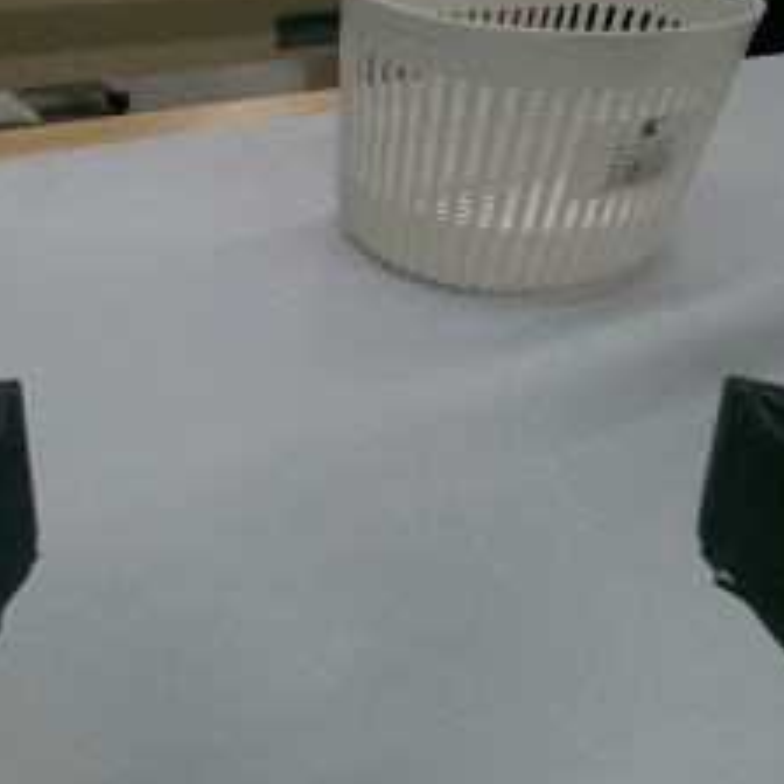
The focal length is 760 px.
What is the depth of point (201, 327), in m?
0.280
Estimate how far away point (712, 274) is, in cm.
31.9
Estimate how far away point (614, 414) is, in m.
0.246
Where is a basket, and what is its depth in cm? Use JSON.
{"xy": [544, 117], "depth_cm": 25.0}
